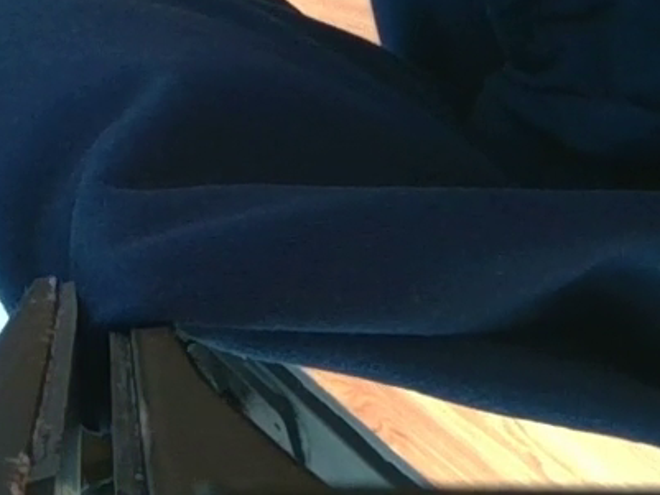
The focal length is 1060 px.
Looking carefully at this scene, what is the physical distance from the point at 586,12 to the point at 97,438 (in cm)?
16.0

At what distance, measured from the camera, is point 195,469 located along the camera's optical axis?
82mm

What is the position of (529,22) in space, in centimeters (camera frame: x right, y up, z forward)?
(4.3, 5.1, 24.8)

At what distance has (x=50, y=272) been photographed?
15.3 cm

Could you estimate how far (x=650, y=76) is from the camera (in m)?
0.230

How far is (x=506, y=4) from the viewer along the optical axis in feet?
0.820

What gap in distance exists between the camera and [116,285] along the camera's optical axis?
0.129 meters

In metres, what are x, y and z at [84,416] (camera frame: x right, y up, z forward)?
(-0.027, -0.019, 0.116)

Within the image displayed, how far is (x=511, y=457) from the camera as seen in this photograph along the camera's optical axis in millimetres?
426

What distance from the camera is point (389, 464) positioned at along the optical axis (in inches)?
21.40

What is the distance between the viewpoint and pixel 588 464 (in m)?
0.382

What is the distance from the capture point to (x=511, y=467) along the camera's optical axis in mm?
431

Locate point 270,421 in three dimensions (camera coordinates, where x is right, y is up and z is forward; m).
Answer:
(-0.038, -0.104, 0.650)
